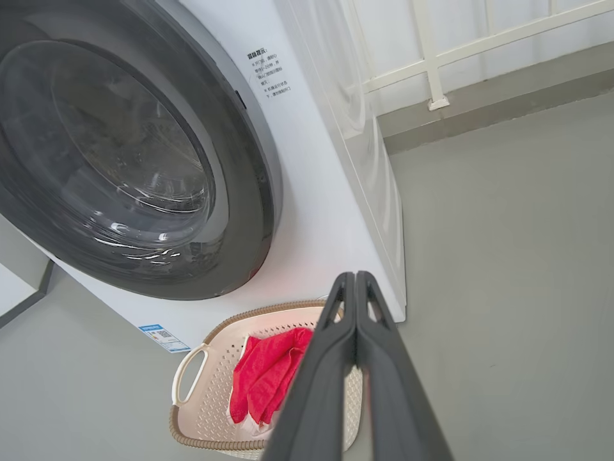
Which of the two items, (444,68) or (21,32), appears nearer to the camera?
(21,32)

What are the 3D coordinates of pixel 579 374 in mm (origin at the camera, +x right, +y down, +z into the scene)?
(406, 214, 404)

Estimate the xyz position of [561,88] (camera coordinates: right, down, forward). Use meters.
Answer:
(0.843, -0.478, 0.975)

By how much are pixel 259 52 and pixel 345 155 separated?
0.157 meters

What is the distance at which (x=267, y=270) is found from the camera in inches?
22.16

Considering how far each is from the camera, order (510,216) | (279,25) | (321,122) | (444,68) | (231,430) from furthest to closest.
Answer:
(444,68)
(510,216)
(231,430)
(321,122)
(279,25)

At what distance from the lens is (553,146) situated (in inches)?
33.79

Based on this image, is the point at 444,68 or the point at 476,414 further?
the point at 444,68

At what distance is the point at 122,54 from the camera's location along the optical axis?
357mm

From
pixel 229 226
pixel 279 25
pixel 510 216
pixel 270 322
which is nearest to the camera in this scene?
pixel 279 25

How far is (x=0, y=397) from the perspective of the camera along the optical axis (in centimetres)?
114.9

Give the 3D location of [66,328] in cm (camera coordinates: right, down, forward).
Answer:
(-96.1, 39.6, 132.0)

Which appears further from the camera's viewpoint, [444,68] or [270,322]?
[444,68]

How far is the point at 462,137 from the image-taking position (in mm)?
1132

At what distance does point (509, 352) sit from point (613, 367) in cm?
14.3

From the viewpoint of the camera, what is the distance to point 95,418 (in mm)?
829

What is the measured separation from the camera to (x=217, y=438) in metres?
0.520

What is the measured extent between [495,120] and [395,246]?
0.769 metres

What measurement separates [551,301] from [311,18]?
59.9 centimetres

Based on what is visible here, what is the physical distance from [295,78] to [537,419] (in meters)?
0.553

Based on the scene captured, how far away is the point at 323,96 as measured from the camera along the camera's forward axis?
1.339ft

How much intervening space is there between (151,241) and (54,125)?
0.719ft

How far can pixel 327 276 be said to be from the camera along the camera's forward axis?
1.779ft
